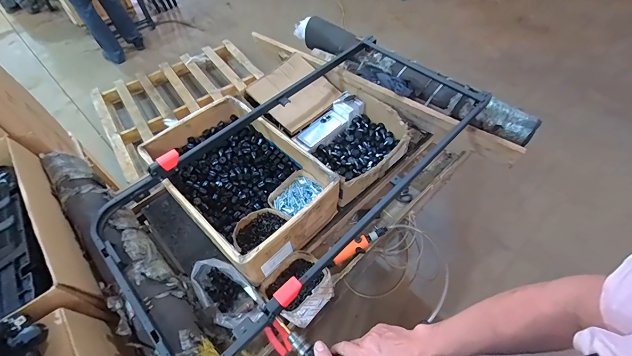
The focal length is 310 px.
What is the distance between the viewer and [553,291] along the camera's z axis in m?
0.417

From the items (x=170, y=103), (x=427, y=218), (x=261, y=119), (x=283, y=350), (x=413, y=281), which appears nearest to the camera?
(x=283, y=350)

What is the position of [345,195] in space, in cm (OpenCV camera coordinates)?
(9.1, 5.3, 94.8)

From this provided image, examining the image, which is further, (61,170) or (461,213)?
(461,213)

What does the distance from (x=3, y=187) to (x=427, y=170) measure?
124.8cm

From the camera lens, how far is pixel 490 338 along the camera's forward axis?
1.456ft

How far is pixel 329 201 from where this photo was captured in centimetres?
88.7

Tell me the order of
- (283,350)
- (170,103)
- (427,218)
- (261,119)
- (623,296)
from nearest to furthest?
(623,296) < (283,350) < (261,119) < (427,218) < (170,103)

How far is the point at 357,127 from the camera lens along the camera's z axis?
1.117 m

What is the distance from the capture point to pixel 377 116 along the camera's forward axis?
3.662ft

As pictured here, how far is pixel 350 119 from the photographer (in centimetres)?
111.6

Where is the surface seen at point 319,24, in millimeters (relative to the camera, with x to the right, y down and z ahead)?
(17, -639, 1289)

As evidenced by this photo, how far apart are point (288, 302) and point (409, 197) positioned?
2.025ft

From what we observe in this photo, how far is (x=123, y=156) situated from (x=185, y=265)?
4.337ft

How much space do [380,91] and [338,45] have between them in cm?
34.2

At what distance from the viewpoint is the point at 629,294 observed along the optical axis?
0.316 metres

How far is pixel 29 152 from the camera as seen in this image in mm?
875

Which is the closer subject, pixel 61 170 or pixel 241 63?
pixel 61 170

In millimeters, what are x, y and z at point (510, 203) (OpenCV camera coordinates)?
(1089, 142, 1731)

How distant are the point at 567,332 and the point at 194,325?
664 mm

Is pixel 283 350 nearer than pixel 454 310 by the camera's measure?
Yes

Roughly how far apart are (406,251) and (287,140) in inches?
39.03

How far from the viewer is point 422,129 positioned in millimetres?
1104
